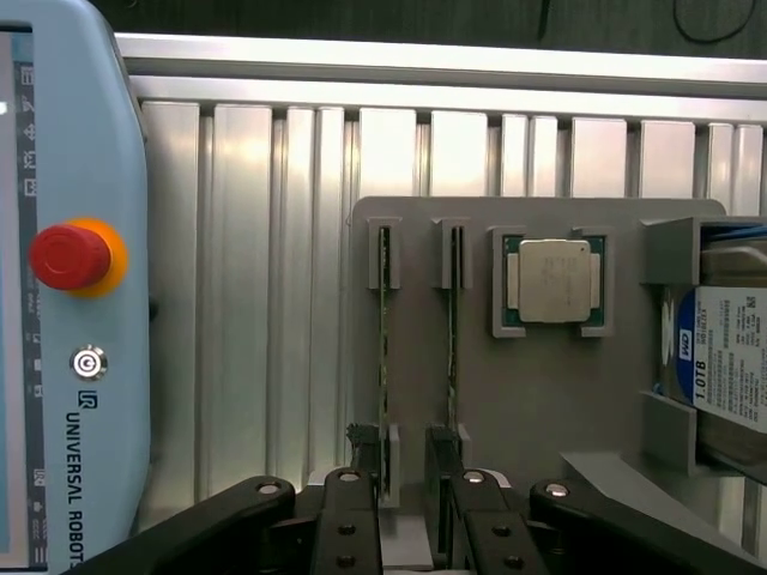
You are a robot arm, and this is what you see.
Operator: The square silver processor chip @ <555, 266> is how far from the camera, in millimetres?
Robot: Approx. 244 millimetres
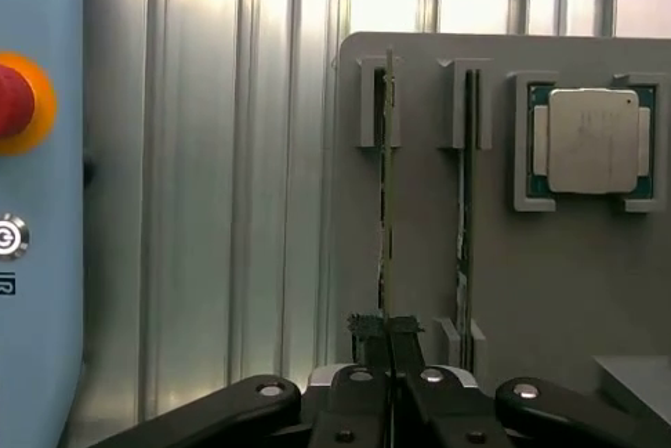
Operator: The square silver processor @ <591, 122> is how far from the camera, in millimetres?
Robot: Approx. 223 millimetres
